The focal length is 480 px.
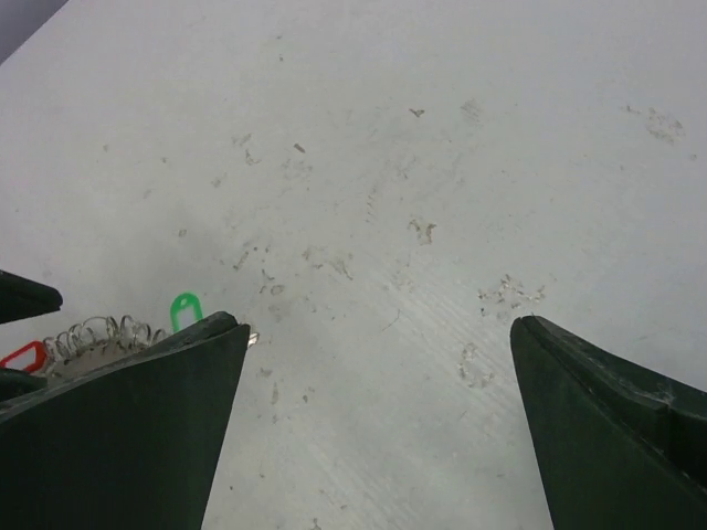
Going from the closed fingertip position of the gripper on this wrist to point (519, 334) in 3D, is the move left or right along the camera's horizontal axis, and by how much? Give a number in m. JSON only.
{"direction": "right", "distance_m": 0.042}

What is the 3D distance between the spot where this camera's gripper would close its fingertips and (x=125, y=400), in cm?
7.9

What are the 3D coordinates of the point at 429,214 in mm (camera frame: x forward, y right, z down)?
(312, 50, -33)

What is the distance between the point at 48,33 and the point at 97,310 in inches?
14.57

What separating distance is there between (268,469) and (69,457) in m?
0.234

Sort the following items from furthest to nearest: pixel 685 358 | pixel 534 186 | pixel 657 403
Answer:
pixel 534 186, pixel 685 358, pixel 657 403

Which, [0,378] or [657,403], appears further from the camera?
[0,378]

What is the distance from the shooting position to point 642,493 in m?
0.072

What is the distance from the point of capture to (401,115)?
0.349 m

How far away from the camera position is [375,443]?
0.270m

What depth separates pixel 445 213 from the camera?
308 millimetres

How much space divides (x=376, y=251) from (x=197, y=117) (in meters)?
0.215

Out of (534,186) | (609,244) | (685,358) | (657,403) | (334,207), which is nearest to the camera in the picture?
(657,403)

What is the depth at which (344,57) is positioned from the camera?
0.388m

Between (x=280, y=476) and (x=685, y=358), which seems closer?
(x=685, y=358)

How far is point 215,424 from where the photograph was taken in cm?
12.8

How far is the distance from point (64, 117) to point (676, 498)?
0.555 meters

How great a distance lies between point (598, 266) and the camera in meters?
0.265

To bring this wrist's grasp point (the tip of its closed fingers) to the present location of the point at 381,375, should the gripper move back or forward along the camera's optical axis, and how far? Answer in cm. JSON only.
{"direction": "forward", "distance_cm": 13.4}

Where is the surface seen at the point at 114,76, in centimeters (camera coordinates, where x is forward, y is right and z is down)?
(47.9, -23.2, -18.3)

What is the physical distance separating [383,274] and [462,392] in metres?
0.088

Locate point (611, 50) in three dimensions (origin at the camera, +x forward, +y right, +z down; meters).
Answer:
(0.312, 0.176, -0.146)

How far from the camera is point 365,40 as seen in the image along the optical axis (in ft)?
1.273

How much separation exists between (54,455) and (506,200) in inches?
10.88

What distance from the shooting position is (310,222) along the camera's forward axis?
1.115 ft

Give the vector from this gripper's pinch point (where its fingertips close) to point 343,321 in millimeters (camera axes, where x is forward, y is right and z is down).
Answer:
(155, -13, 18)

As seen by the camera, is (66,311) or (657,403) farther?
(66,311)
